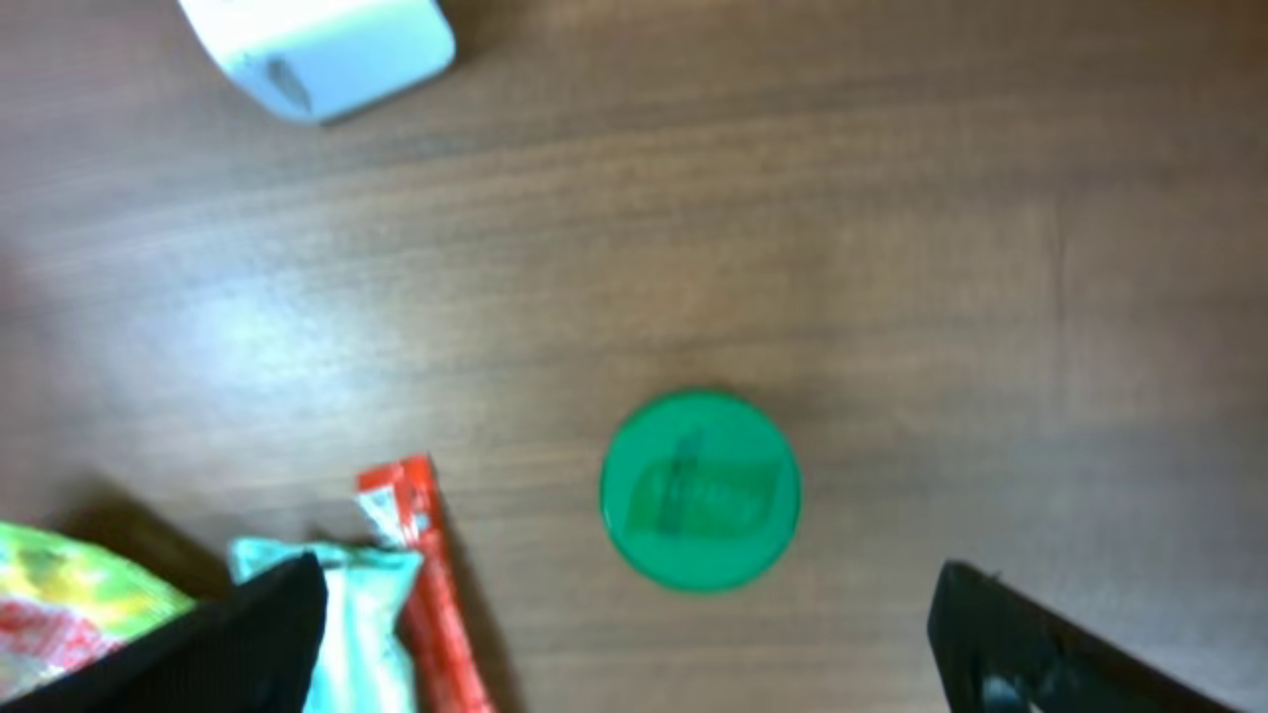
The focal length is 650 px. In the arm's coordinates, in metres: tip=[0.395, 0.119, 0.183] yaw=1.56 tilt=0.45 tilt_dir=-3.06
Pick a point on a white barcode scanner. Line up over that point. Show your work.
White barcode scanner: at (319, 56)
Spot straight below the gripper: (648, 448)
Gap right in the image: about -0.135 m
Gap up in the image: about 0.160 m
Image right, in the arm's axes = (cos(yaw), sin(yaw)) = (cos(1.56), sin(1.56)) = (0.011, 1.000)
Image up, in the arm's axes = (-sin(yaw), cos(yaw)) = (-1.000, 0.011)
Move = gap right * image right + gap up * image up = -0.135 * (0.011, 1.000) + 0.160 * (-1.000, 0.011) = (-0.161, -0.133) m
Target = tip + move = (0.395, 0.119) + (-0.161, -0.133) = (0.234, -0.014) m
Distance to move = sqrt((-0.161)^2 + (-0.133)^2) = 0.209 m
Lined up before the move (within 0.02 m)? 0.209 >= 0.02, so no
